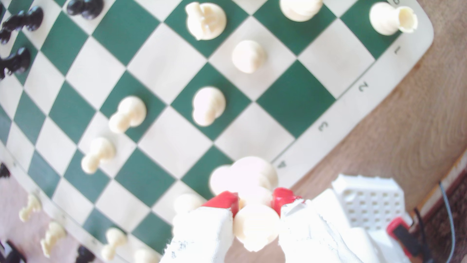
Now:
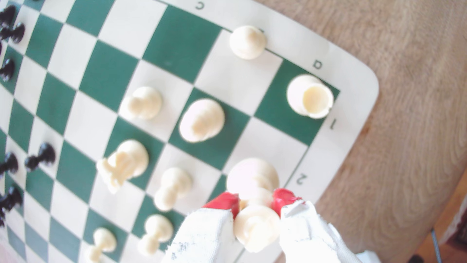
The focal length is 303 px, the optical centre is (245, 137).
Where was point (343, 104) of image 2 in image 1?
[407, 38]
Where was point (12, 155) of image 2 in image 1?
[41, 8]
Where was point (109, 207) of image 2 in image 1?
[155, 71]
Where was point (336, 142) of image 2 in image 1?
[396, 65]
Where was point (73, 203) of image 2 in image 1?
[106, 64]
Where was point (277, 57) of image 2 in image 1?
out of view
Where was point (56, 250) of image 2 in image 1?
[54, 126]
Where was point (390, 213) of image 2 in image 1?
[418, 148]
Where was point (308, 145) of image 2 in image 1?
[375, 59]
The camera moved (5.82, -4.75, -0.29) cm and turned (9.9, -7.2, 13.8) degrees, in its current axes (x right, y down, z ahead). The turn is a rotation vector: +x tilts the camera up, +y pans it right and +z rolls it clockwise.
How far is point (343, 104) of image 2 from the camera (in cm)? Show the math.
In image 1: (407, 38)
Lens distortion: too large to triangulate
Depth: about 16.5 cm
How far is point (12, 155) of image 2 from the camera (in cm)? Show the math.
In image 1: (41, 8)
Lens distortion: too large to triangulate
Depth: about 18.2 cm
